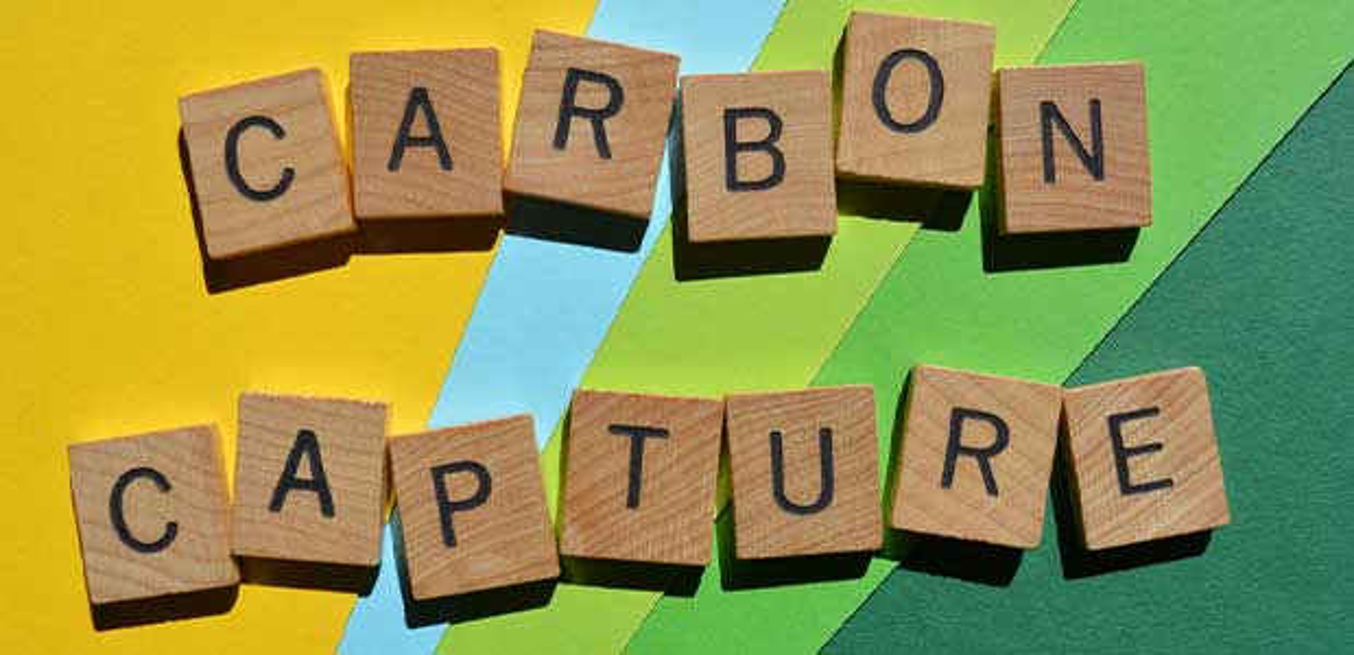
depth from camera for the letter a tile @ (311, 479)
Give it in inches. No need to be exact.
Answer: roughly 10 inches
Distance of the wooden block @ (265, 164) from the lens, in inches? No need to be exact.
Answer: roughly 10 inches
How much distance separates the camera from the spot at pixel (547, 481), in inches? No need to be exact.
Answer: roughly 11 inches
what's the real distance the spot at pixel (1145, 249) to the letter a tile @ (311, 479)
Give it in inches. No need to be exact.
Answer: roughly 4 inches
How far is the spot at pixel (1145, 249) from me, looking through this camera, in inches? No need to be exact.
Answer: roughly 11 inches
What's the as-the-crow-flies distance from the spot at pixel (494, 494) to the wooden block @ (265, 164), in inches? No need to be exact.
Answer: roughly 2 inches
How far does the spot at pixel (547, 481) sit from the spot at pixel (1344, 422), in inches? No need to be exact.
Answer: roughly 4 inches
